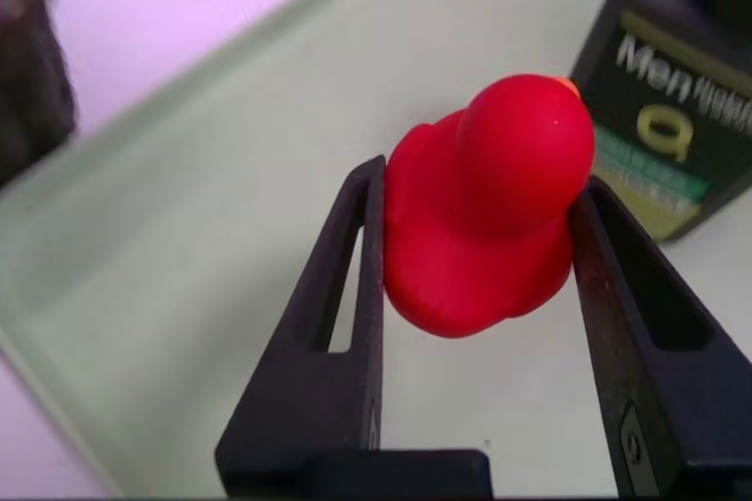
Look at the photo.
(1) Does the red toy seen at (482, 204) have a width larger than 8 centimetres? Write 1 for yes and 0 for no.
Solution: 0
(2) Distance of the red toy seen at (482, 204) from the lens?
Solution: 9.8 centimetres
